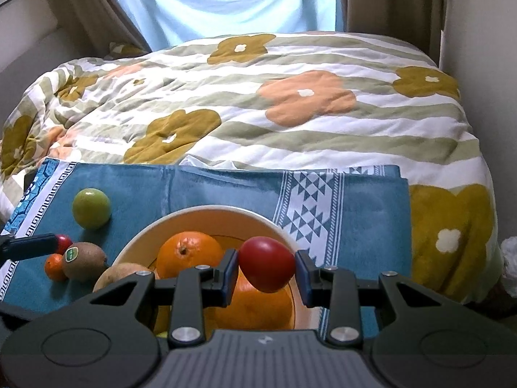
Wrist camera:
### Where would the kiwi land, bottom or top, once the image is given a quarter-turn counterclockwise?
bottom

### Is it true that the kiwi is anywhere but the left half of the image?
no

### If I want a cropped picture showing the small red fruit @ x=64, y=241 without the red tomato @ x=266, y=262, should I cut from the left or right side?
right

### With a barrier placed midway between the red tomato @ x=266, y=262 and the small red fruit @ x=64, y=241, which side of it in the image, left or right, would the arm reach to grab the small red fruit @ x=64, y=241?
left

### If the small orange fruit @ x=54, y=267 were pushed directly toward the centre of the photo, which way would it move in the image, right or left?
right

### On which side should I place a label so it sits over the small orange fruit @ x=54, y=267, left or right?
left

